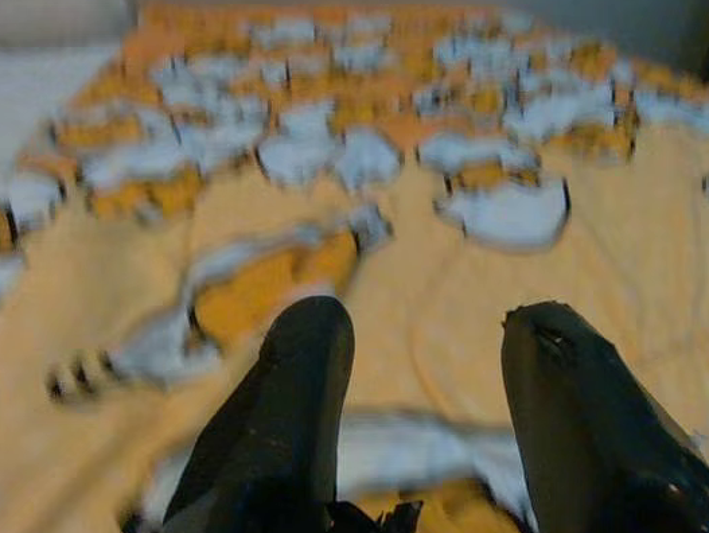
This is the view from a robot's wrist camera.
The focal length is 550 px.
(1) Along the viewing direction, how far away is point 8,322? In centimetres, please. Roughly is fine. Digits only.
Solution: 39
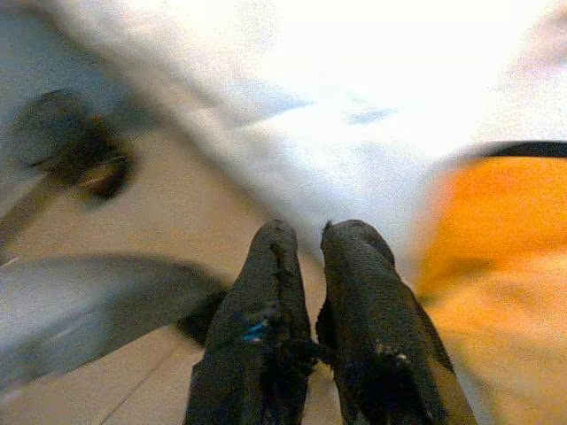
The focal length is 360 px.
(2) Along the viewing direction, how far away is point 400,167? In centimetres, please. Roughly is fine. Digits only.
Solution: 20
